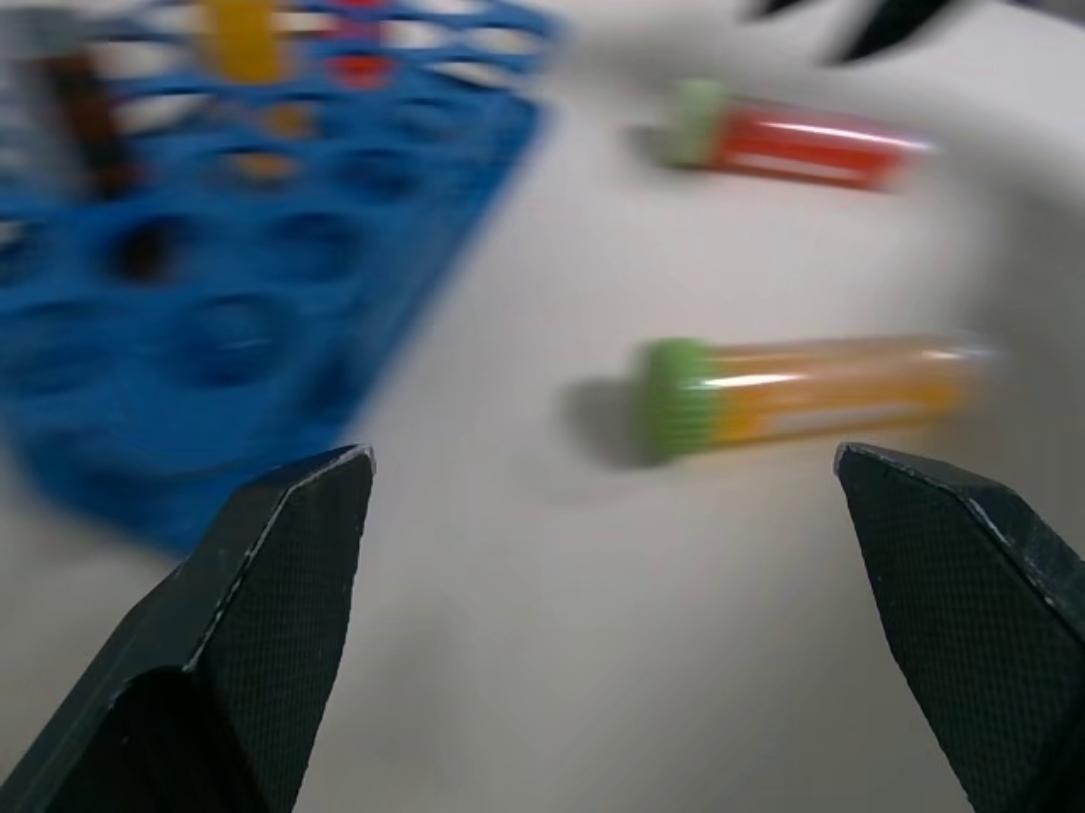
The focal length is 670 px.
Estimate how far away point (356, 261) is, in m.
0.174
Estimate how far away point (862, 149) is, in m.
0.290
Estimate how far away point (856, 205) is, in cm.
29.1
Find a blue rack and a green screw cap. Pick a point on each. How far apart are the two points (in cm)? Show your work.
Blue rack: pixel (153, 397), depth ~ 14.0 cm
Green screw cap: pixel (680, 405), depth ~ 18.3 cm
Offset across the image ~ 11.9 cm
Depth offset = 18.3 - 14.0 = 4.3 cm
Straight-line distance = sqrt(offset across the image**2 + depth offset**2) = sqrt(11.9**2 + 4.3**2) = 12.7 cm
